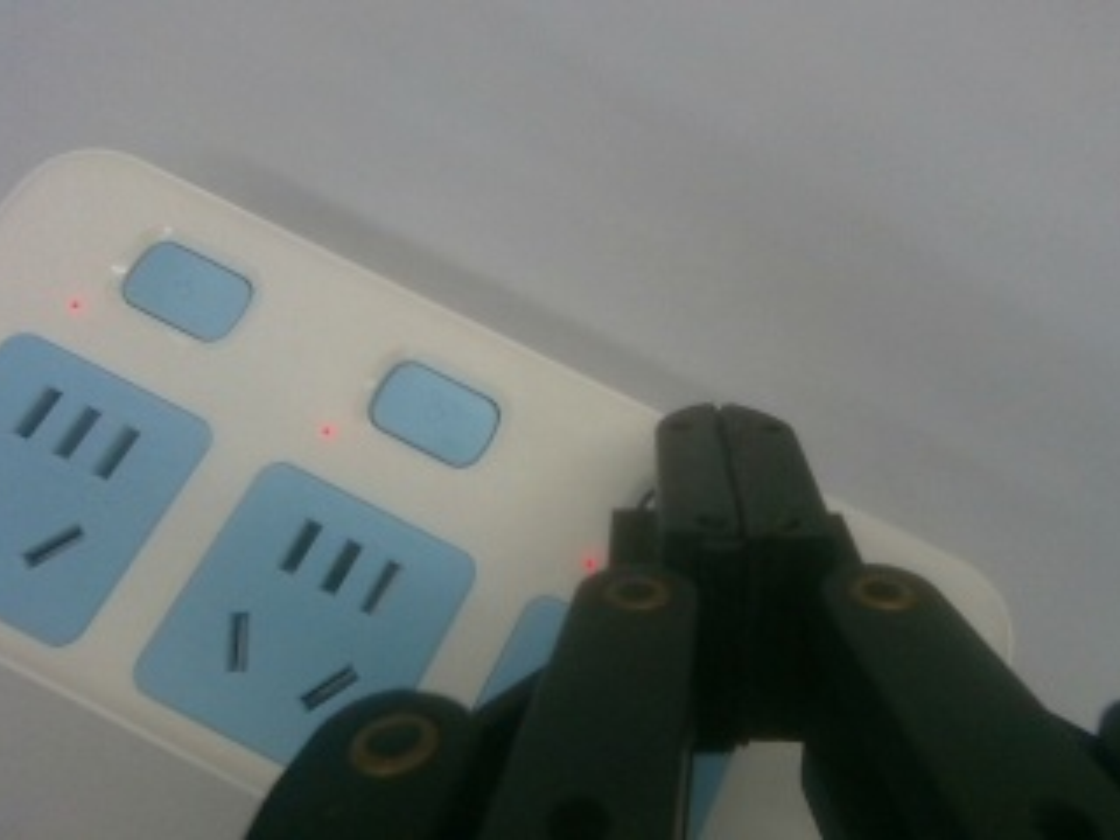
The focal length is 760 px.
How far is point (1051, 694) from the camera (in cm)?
13.9
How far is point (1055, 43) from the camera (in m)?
0.18
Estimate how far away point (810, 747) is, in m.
0.08
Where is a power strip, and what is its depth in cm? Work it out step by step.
Location: (267, 488)
Edge pixels: (122, 722), (347, 263)
Size in pixels = sqrt((347 - 122)**2 + (722 - 263)**2) = 511 px
Actual size ~ 7.0 cm
Distance = focal length * actual size / size in pixels = 760 * 7.0 / 511 = 10.4 cm
